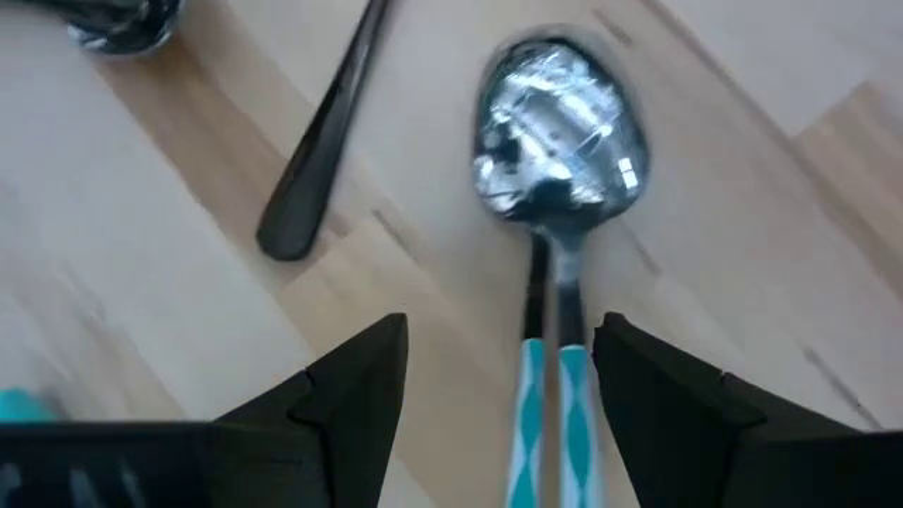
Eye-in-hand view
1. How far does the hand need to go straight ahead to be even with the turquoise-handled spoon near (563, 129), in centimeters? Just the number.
1.6
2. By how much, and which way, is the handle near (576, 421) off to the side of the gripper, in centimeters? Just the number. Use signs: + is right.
+1.8
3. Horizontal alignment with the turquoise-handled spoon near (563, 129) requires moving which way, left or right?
right
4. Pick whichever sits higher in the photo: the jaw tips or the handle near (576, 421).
the jaw tips
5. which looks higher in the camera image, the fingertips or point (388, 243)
point (388, 243)
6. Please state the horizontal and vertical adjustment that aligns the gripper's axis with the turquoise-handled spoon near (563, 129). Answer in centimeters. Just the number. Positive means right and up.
+1.4, +4.6
